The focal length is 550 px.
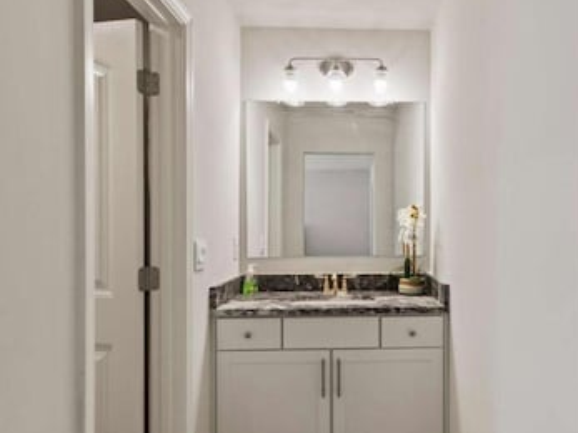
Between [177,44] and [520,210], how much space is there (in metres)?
1.56

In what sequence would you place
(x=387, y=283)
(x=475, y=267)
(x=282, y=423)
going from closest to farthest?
1. (x=475, y=267)
2. (x=282, y=423)
3. (x=387, y=283)

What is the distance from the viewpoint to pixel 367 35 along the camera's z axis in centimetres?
341

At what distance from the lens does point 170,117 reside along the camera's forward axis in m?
2.29

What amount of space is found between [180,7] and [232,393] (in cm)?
177

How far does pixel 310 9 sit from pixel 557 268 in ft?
7.88

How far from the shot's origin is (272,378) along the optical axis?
2.73 meters

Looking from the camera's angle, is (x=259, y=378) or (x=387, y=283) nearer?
(x=259, y=378)

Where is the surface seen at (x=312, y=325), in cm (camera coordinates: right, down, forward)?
(13, 55, 272)

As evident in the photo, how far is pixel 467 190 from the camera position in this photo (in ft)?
7.01

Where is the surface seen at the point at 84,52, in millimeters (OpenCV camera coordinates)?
(-486, -398, 1429)

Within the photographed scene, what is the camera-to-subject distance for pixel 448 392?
8.53 ft

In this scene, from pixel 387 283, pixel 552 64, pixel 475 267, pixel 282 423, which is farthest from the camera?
pixel 387 283

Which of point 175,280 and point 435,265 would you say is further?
point 435,265

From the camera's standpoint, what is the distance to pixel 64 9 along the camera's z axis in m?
1.39

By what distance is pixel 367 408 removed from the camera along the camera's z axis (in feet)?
8.84

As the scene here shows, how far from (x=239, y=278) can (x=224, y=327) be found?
599 millimetres

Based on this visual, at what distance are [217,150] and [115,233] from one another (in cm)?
78

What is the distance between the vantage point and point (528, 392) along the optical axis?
1324 millimetres

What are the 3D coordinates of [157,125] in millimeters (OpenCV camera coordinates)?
(-511, -362, 2302)

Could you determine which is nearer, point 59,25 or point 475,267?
point 59,25

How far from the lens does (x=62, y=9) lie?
1.38m

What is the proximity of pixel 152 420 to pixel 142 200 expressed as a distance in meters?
0.87
